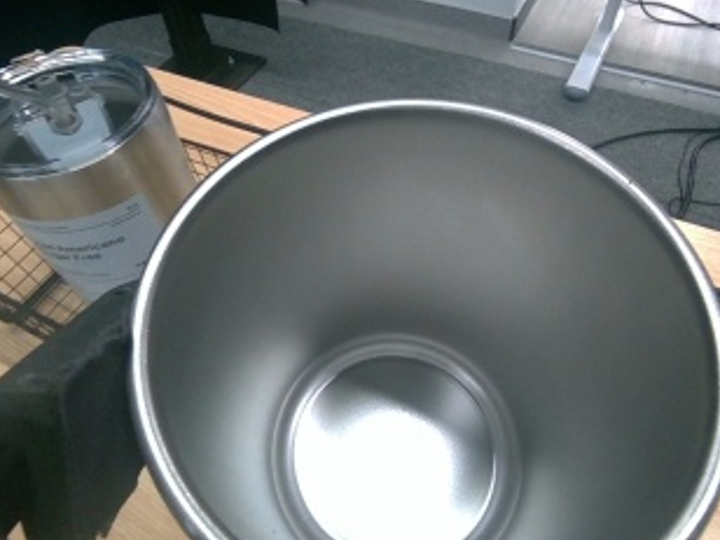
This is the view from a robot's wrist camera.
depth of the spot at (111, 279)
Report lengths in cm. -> 25 cm
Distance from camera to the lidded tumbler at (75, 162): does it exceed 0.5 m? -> no
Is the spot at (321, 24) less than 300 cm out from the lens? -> yes
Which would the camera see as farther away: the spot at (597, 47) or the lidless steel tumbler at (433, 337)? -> the spot at (597, 47)
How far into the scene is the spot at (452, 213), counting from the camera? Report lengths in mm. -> 100 mm
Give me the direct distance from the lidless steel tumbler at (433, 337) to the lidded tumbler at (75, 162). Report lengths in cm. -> 17 cm
